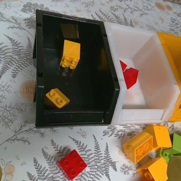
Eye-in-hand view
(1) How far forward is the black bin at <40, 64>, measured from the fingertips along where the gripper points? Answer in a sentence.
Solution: Projected onto the approach axis, the distance from the fingertips to the black bin at <40, 64> comes to 15.5 centimeters.
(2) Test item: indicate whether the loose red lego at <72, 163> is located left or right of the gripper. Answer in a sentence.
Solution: Relative to my fingers, the loose red lego at <72, 163> is on my left.
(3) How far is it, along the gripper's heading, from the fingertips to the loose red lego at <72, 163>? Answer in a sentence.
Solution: Depth-wise, along the approach, the loose red lego at <72, 163> lies in front of the fingers by 11.1 centimeters.
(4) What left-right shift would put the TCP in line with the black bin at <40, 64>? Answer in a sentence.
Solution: I need to move sideways to line up with the black bin at <40, 64>, and the move is 5.6 centimeters left.
